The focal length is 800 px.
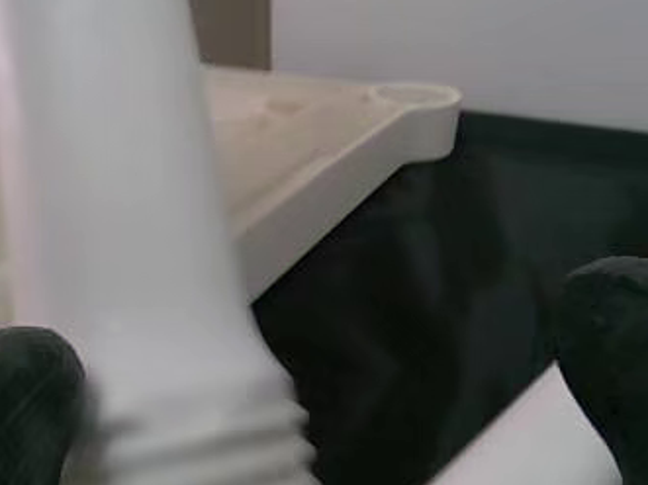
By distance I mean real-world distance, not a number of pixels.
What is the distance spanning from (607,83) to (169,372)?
457 millimetres

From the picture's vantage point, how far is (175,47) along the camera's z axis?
12.0 cm

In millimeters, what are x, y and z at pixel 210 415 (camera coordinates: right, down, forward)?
(-14, 21, 96)

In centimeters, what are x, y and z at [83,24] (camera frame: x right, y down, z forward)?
(-3.5, -3.1, 11.3)

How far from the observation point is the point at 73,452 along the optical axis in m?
0.086

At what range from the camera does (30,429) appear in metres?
0.076

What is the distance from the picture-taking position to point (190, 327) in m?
0.104

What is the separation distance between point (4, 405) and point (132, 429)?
0.020 metres

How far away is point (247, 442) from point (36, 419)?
0.030 metres

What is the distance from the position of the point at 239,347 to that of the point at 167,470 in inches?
0.85

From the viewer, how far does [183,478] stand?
0.296 ft

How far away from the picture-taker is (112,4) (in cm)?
11.5

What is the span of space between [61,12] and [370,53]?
451 mm

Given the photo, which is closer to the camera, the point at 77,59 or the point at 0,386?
the point at 0,386

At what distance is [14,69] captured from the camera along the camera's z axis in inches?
4.43

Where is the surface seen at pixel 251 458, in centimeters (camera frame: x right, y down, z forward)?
(-0.9, 2.7, 9.7)

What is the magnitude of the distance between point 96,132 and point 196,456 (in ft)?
0.155

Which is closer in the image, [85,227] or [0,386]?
[0,386]

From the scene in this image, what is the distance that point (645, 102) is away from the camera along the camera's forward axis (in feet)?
1.615

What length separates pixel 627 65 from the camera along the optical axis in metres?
0.492
